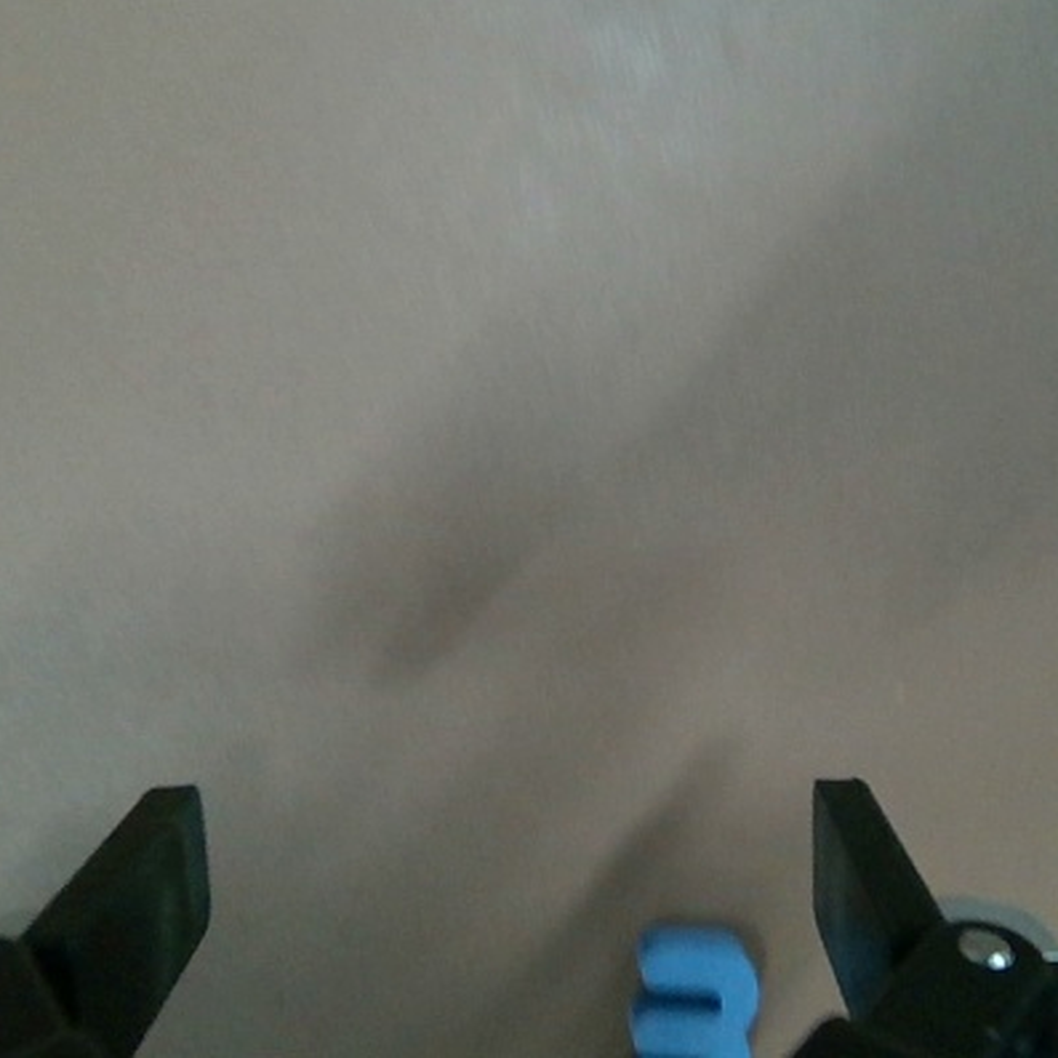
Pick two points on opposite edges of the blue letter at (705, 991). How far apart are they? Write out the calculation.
Actual size ≈ 2.4 cm
Edge pixels: (640, 991), (758, 991)
Size in the image = 758 − 640 = 118 px
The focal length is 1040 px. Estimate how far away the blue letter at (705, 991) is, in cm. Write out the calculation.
Depth = focal length × actual size ÷ size in the image = 1040 × 2.4 ÷ 118 = 21.2 cm
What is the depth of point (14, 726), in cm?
19.6
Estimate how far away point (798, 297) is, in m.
0.205
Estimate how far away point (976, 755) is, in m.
0.212
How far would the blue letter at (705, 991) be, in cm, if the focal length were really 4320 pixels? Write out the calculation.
Depth = focal length × actual size ÷ size in the image = 4320 × 2.4 ÷ 118 = 87.9 cm
